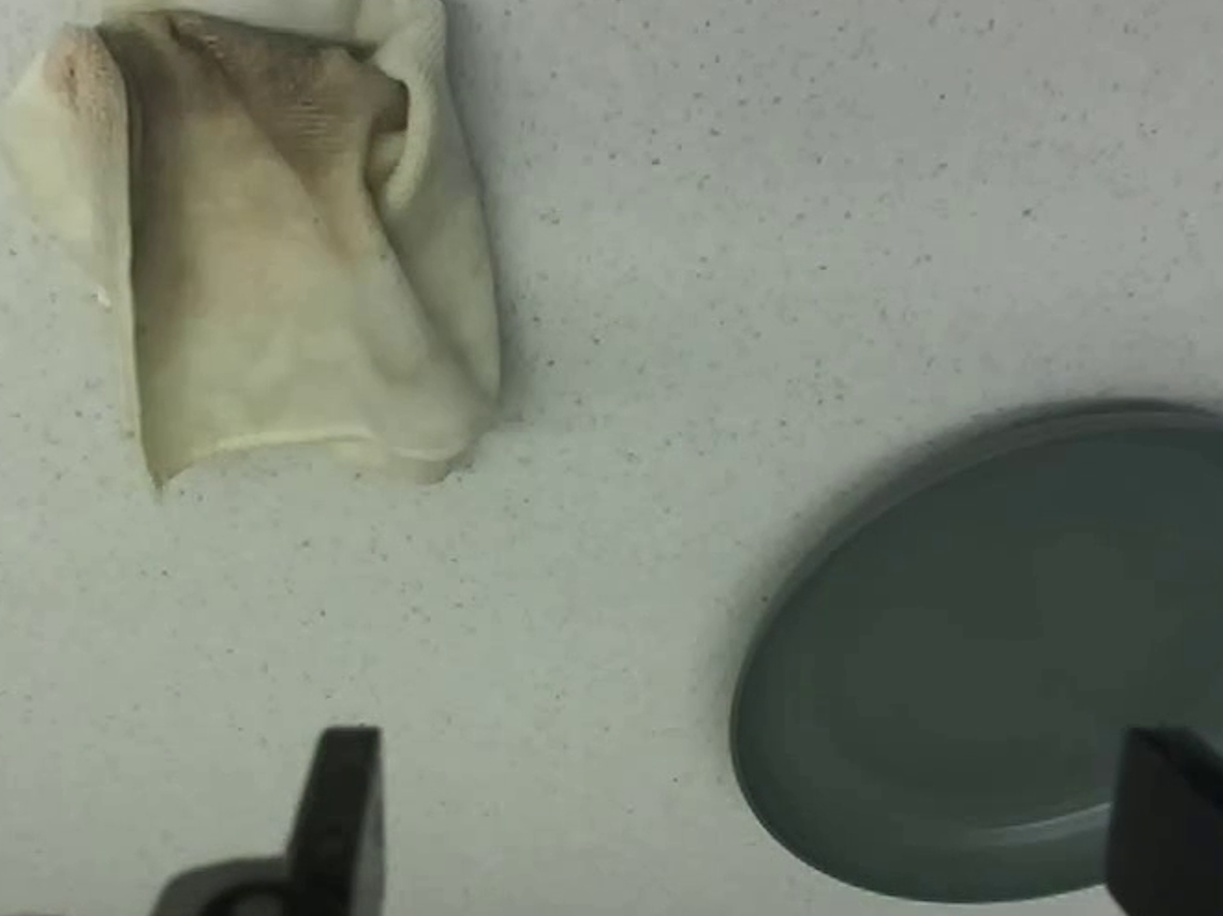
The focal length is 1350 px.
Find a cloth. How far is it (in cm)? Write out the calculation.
Pixel: (231, 139)
Opposite edges: (35, 211), (480, 204)
Span in pixels = √((480 - 35)² + (211 - 204)²) = 445 px
Physical span ≈ 14.0 cm
Depth = focal length · physical span / span in pixels = 1350 · 14.0 / 445 = 42.5 cm
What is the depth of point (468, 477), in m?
0.50
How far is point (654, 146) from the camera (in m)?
0.42
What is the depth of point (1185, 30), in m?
0.40
